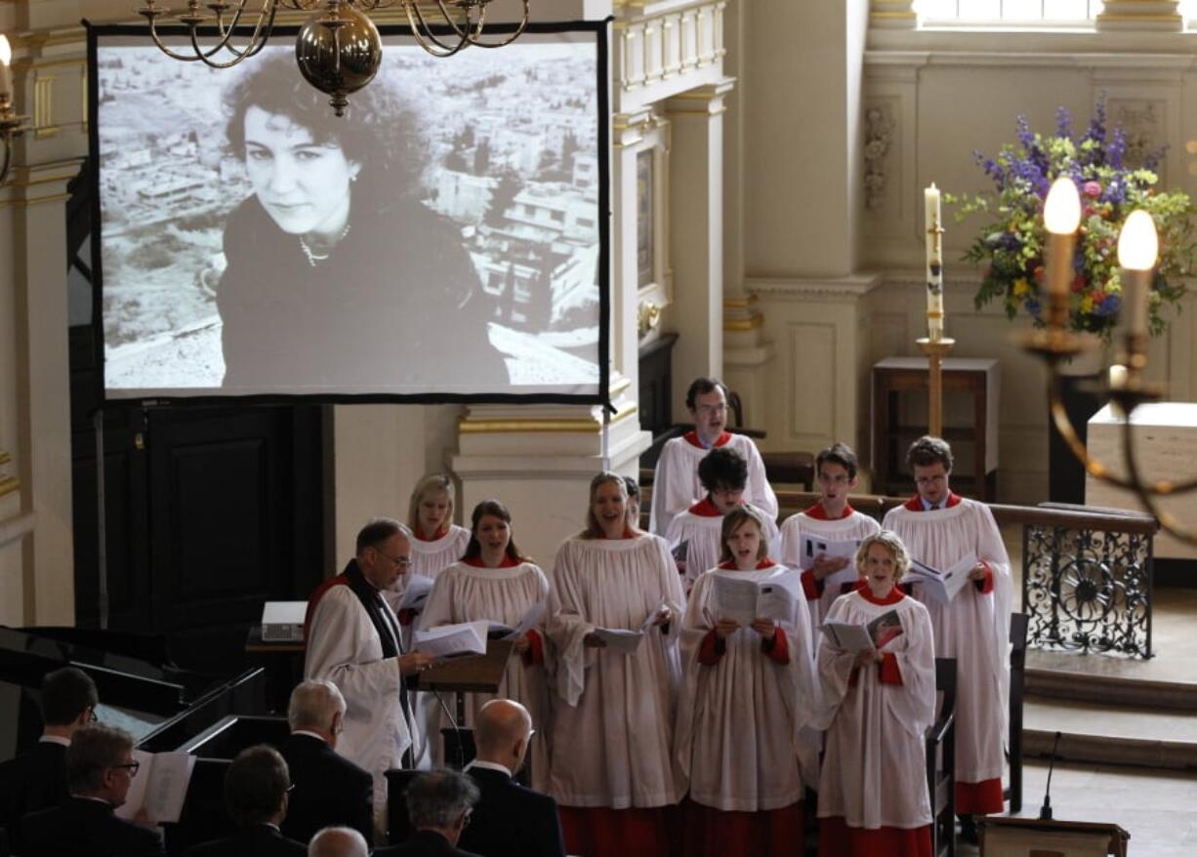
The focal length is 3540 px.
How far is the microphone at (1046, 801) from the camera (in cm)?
1125.4
